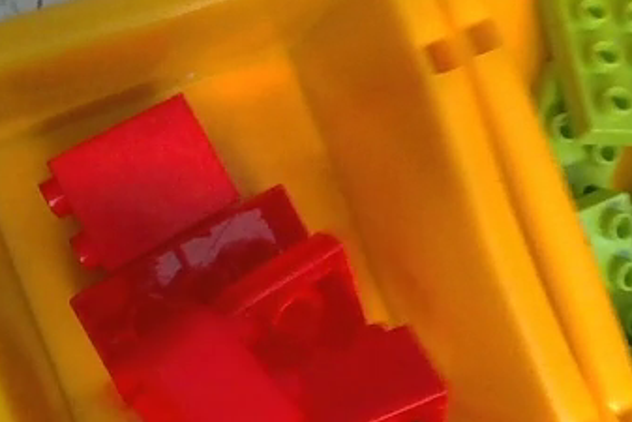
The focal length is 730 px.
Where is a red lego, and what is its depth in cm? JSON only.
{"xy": [141, 180], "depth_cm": 18.3}
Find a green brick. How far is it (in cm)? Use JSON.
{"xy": [619, 100], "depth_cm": 21.8}
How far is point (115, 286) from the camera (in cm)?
17.9
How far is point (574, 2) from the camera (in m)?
0.231
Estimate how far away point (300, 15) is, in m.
0.183
